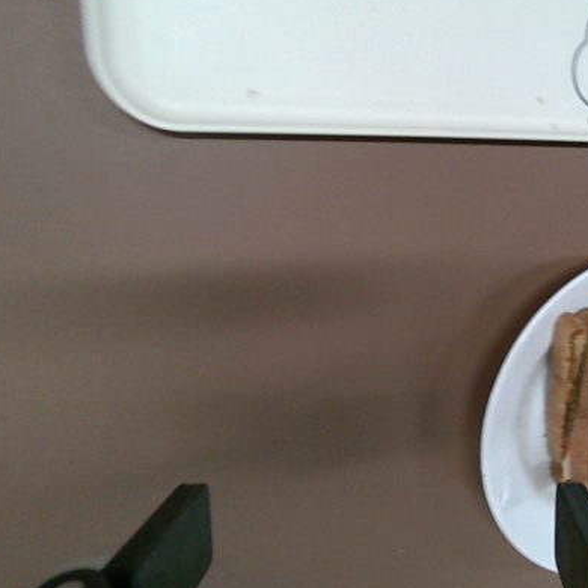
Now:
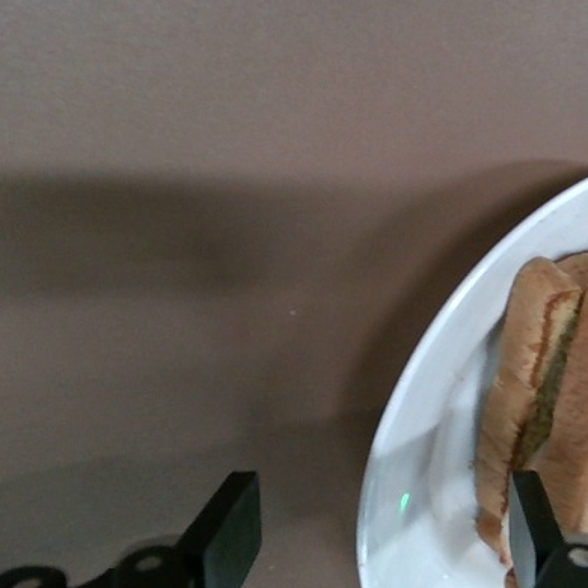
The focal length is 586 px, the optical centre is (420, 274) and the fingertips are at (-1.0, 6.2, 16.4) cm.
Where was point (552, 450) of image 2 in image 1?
[580, 413]
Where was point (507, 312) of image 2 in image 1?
[553, 342]
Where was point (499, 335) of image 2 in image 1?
[551, 355]
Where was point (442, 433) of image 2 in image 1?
[524, 411]
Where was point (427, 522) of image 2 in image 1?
[520, 463]
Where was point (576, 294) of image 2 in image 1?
[585, 330]
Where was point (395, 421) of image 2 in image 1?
[496, 404]
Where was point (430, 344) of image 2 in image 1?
[510, 362]
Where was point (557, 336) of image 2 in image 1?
[579, 353]
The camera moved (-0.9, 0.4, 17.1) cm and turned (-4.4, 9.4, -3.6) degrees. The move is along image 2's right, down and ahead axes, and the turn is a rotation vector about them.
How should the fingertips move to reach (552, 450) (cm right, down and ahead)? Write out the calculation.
Same point in image 1: (580, 413)
Lens distortion: small
Without the rotation = (580, 413) rotated by (4.4, -9.4, 3.6) degrees = (471, 369)
Parallax in x = 471 - 552 = -81 px
Pixels from centre = 471 - 420 = 51 px
Depth = (focal length · move right - pixels from centre · move ahead) / parallax = (586 · (-0.9) - 51 · 17.1) / (-81) = (-527.4 - 872.1) / (-81) = -1399.5 / (-81) = 17.3 cm
Right of the camera = (x - centre x) · depth / focal length = (552 - 420) · 17.3 / 586 = 3.9 cm
Down from the camera = (y - centre y) · depth / focal length = (450 - 274) · 17.3 / 586 = 5.2 cm
Offset = (right, down, depth) - fingertips = (3.9, 5.2, 17.3) - (-1.0, 6.2, 16.4) = (4.9, -1.0, 0.9) cm
Would closing now pinch that exact spot? maybe
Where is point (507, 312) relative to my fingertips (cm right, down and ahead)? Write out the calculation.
Same point in image 1: (553, 342)
Lens distortion: small
Without the rotation = (553, 342) rotated by (4.4, -9.4, 3.6) degrees = (451, 301)
Parallax in x = 451 - 507 = -56 px
Pixels from centre = 451 - 420 = 31 px
Depth = (focal length · move right - pixels from centre · move ahead) / parallax = (586 · (-0.9) - 31 · 17.1) / (-56) = (-527.4 - 530.1) / (-56) = -1057.5 / (-56) = 18.9 cm
Right of the camera = (x - centre x) · depth / focal length = (507 - 420) · 18.9 / 586 = 2.8 cm
Down from the camera = (y - centre y) · depth / focal length = (312 - 274) · 18.9 / 586 = 1.2 cm
Offset = (right, down, depth) - fingertips = (2.8, 1.2, 18.9) - (-1.0, 6.2, 16.4) = (3.8, -5.0, 2.5) cm
Would closing now pinch that exact spot? no
